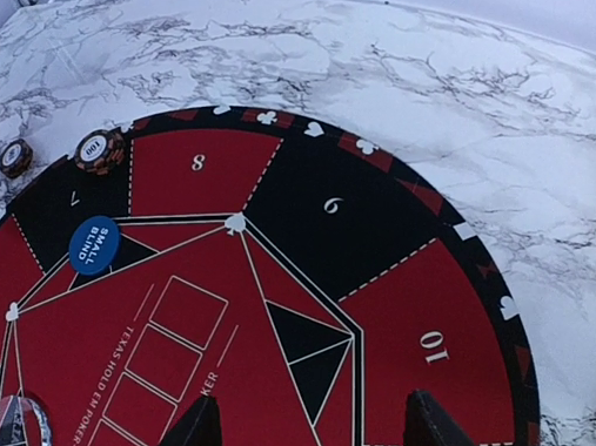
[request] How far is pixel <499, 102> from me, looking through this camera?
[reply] 29.7 centimeters
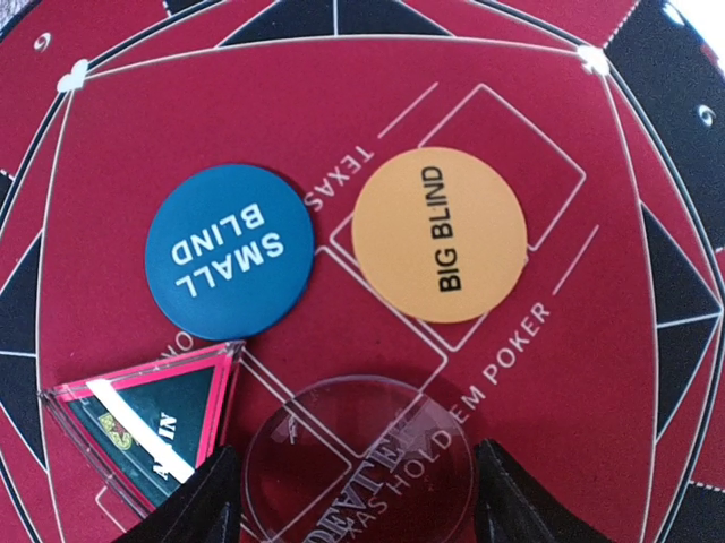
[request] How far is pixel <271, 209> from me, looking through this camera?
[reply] 10.2 centimeters
